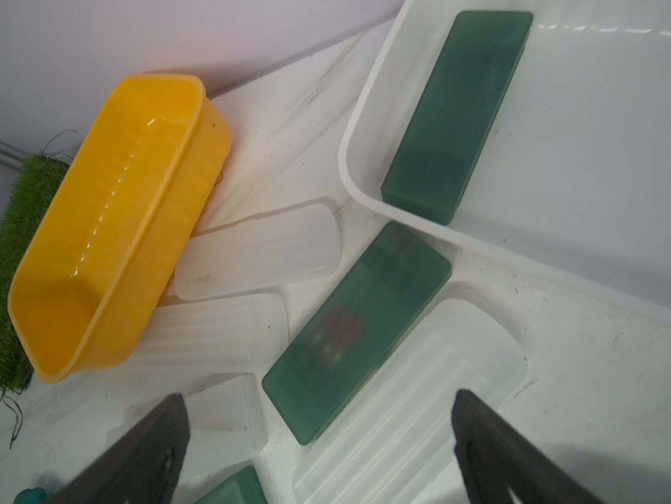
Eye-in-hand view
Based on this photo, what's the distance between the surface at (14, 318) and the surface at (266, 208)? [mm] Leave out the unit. 358
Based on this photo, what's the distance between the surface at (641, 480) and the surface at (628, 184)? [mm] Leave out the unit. 191
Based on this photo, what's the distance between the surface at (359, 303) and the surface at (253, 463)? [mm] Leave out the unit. 188
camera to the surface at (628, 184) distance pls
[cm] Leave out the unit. 23.2
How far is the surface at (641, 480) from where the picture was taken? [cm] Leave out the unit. 20.1
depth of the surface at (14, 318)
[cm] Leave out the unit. 34.0
